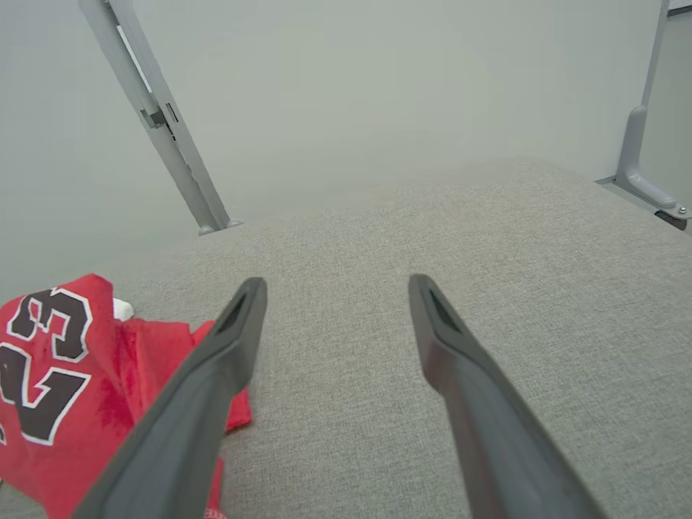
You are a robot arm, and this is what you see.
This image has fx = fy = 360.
Q1. Camera-to-pixel (534, 109) range, in mm? No need to be exact.
A1. 772

Q2. Estimate, in the real 3D scene, the distance from pixel (11, 388) to pixel (402, 78). (in mm) No need to be exact.
A2. 725

Q3. what is distance of pixel (402, 78) to the camera
(in mm) No need to be exact.
A3. 693

Q4. Say the depth of pixel (11, 388). (in mm) No need to be exact.
A4. 202

